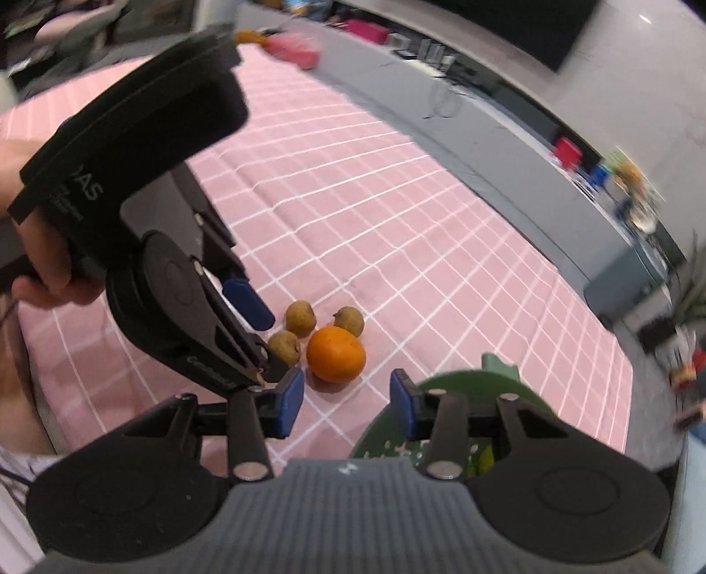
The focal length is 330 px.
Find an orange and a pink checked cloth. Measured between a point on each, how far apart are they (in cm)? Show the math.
Orange: pixel (334, 353), depth ≈ 22.8 cm
Pink checked cloth: pixel (336, 210), depth ≈ 36.6 cm
Gap in the image plane ≈ 13.8 cm
Depth gap = 36.6 - 22.8 = 13.8 cm
Straight-line distance = sqrt(gap in the image plane^2 + depth gap^2) = sqrt(13.8^2 + 13.8^2) = 19.5 cm
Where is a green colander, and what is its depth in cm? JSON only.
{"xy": [481, 383], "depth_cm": 20.4}
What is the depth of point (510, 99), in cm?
140.5
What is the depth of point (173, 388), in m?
0.21
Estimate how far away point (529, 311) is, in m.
0.38
